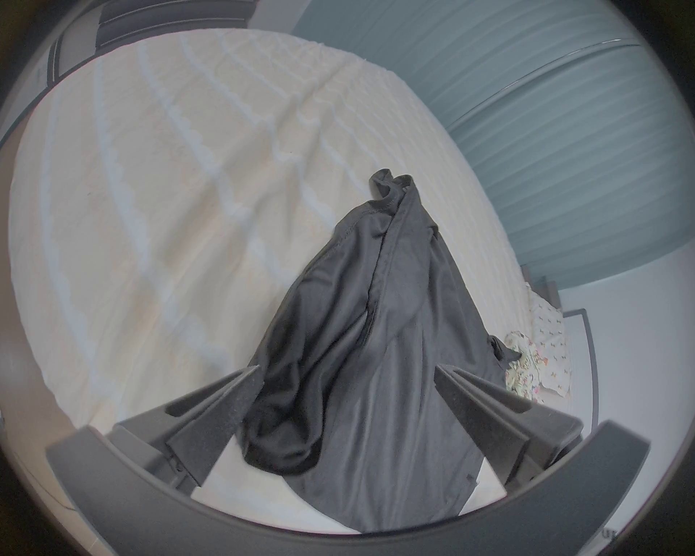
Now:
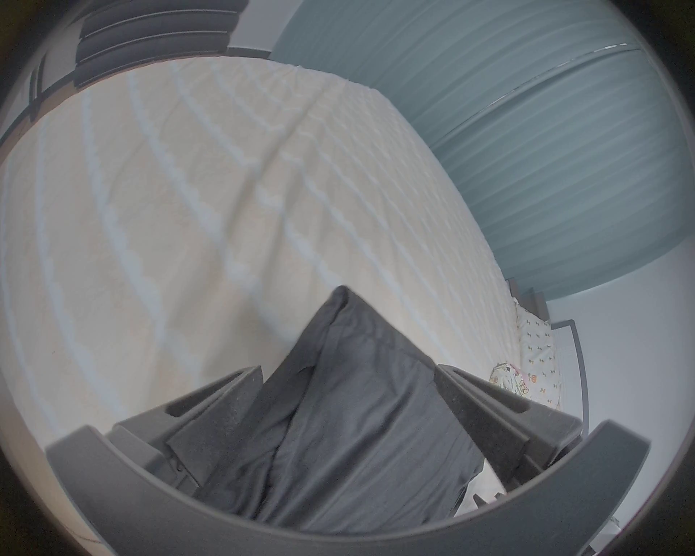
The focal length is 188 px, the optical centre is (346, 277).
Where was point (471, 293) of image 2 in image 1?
[484, 253]
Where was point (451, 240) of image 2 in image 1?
[464, 203]
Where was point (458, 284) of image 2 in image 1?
[471, 239]
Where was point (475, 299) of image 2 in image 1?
[488, 261]
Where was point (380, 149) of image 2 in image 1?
[397, 115]
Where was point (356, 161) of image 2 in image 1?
[377, 117]
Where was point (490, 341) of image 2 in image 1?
[503, 306]
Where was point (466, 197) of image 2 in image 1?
[480, 180]
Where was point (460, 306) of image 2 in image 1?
[475, 258]
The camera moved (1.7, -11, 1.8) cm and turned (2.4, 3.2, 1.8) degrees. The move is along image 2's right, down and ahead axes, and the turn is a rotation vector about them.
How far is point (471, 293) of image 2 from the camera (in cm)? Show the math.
Match in image 1: (484, 253)
Lens distortion: too large to triangulate
Estimated depth ≈ 49.0 cm
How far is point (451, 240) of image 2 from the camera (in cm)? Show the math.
Match in image 1: (464, 203)
Lens distortion: too large to triangulate
Estimated depth ≈ 50.6 cm
